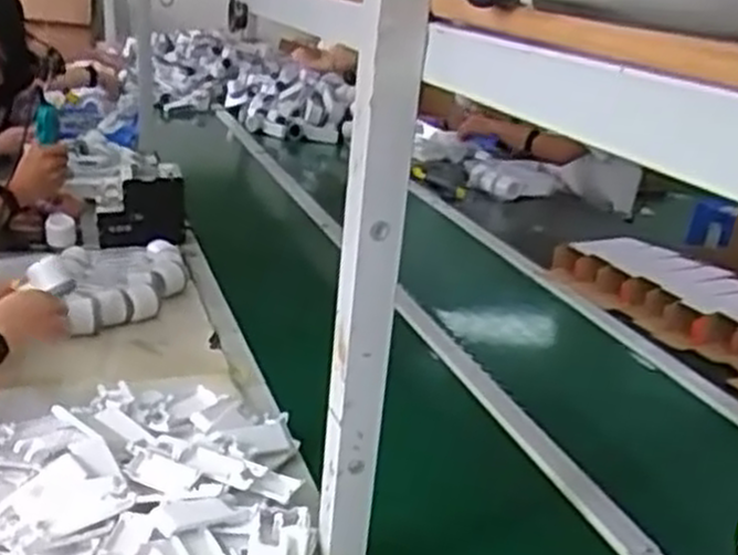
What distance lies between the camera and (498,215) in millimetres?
2248

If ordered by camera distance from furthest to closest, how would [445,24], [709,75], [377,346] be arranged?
[377,346] > [445,24] > [709,75]

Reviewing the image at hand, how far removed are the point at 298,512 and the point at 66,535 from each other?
23.5 cm

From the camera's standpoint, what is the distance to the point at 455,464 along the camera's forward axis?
1148mm

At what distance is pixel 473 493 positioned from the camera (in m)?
1.100

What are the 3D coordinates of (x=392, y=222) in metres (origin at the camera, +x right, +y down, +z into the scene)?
(0.015, -0.041, 0.723)

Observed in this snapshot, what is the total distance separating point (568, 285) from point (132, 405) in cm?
102.9

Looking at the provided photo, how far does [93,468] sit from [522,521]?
1.709ft

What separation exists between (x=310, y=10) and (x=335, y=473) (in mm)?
486

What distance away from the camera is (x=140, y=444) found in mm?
929

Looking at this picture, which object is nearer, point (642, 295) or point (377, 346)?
point (377, 346)

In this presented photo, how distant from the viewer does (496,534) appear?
3.352 feet

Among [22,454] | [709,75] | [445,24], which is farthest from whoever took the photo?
[22,454]

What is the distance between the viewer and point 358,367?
2.464 ft

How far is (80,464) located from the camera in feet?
2.849

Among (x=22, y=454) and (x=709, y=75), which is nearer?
(x=709, y=75)

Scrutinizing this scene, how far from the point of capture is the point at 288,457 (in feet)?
3.285

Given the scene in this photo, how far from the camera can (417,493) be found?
1106mm

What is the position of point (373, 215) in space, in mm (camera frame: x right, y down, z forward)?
(0, -47, 722)

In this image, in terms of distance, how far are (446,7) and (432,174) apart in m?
1.817

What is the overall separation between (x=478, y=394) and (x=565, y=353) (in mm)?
541

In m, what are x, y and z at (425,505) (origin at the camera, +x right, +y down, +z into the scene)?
(0.070, 0.299, 1.082)
